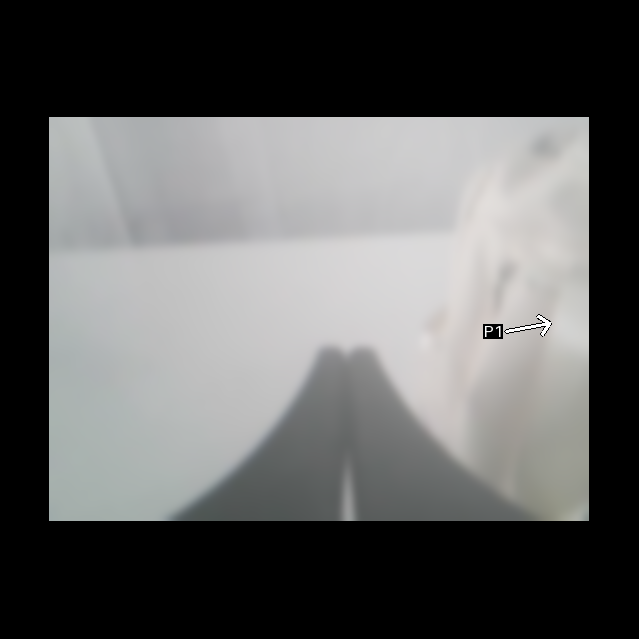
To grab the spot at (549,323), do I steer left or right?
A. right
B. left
A

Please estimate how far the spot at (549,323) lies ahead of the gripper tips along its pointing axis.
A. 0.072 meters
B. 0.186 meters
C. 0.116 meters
C

